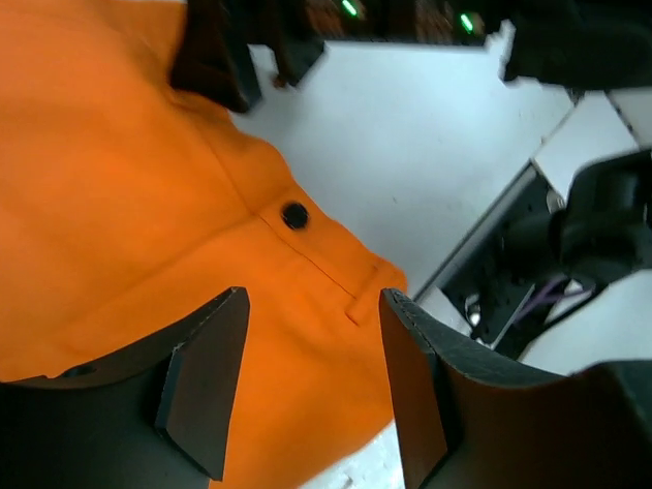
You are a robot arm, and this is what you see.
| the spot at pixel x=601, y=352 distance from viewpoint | 424 mm |
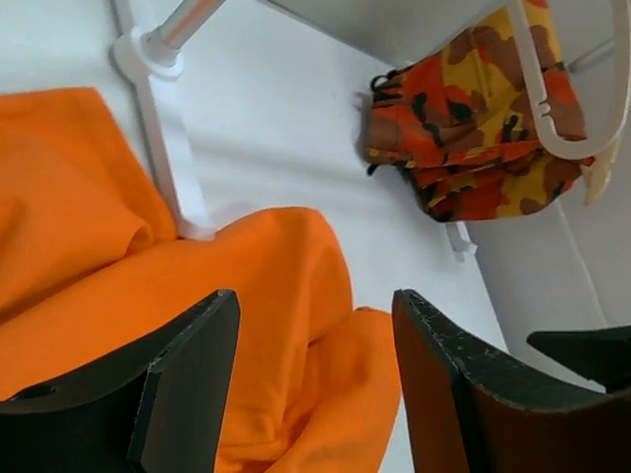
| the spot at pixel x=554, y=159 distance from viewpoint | 639 mm |
